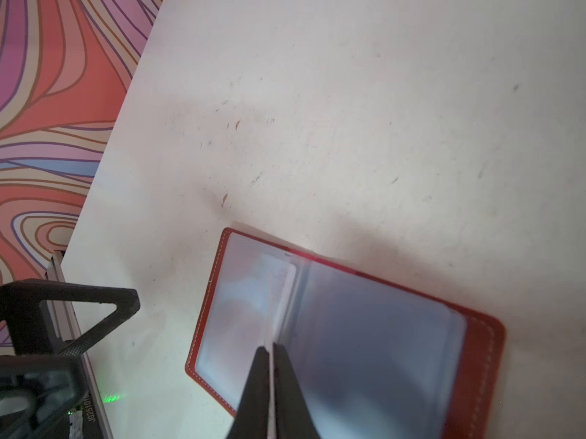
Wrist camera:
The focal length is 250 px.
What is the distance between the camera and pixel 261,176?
Somewhere near 0.185 m.
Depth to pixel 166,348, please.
The depth is 0.201 m.
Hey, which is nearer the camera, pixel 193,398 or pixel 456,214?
The nearer one is pixel 456,214.
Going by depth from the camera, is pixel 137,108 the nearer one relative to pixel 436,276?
nope
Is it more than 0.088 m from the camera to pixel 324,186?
yep
